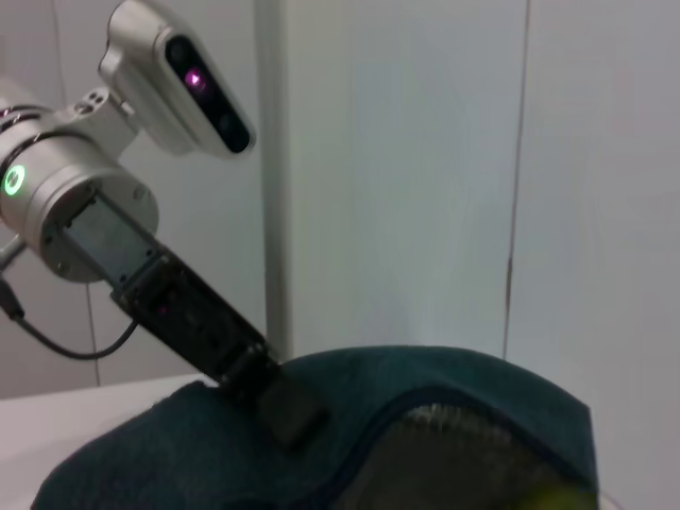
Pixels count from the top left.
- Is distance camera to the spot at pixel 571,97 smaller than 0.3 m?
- no
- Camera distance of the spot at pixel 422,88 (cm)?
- Close to 68.2 cm.
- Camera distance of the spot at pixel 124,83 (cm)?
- Around 34.6 cm.
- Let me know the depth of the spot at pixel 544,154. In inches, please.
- 19.3 in.
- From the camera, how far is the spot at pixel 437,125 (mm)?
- Estimated at 655 mm.
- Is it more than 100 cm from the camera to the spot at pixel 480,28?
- no
